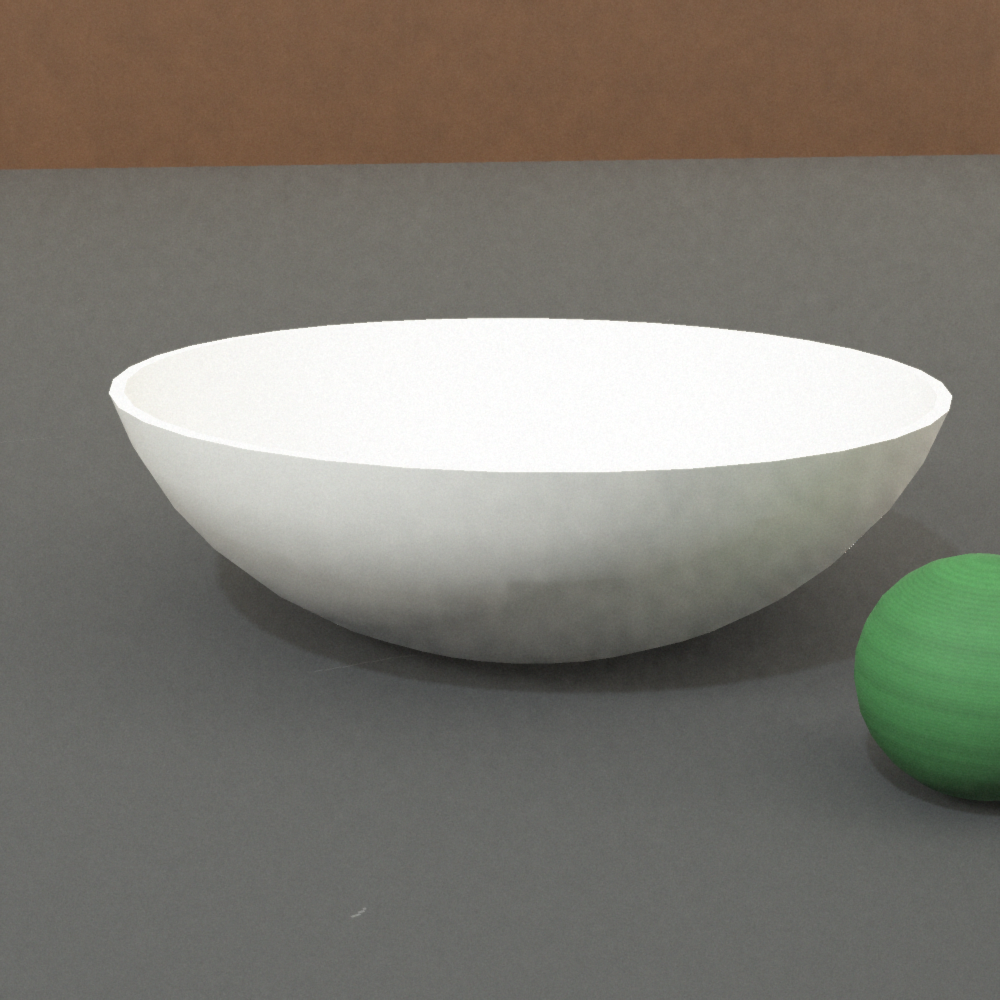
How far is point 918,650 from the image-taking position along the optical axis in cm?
23.2

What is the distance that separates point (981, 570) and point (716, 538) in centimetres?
4.5

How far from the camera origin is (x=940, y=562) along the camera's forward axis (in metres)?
0.244

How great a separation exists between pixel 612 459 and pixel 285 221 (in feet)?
3.712

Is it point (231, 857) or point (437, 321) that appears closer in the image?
point (231, 857)

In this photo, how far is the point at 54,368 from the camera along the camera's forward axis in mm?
644

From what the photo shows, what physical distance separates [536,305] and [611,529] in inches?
24.49

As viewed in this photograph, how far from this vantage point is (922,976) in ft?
0.645

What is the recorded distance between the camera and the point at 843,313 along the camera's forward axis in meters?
0.838

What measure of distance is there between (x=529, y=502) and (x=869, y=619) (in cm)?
6.1

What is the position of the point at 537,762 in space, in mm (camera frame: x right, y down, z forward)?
(7, 47, 260)

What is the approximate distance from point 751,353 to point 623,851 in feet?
0.640

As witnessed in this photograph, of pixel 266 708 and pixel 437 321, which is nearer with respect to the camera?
pixel 266 708

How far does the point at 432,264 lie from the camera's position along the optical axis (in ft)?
3.547

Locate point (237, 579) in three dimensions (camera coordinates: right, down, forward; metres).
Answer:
(-0.064, 0.019, 0.359)

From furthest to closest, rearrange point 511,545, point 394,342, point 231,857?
point 394,342, point 511,545, point 231,857

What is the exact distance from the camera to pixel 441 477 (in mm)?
245

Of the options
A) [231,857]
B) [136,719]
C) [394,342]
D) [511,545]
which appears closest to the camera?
[231,857]

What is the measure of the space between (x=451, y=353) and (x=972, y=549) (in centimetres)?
15.1

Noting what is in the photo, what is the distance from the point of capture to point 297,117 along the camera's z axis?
2.857 metres

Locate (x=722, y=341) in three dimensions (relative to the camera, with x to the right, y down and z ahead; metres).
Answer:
(0.061, -0.043, 0.399)

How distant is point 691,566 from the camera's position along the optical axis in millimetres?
262
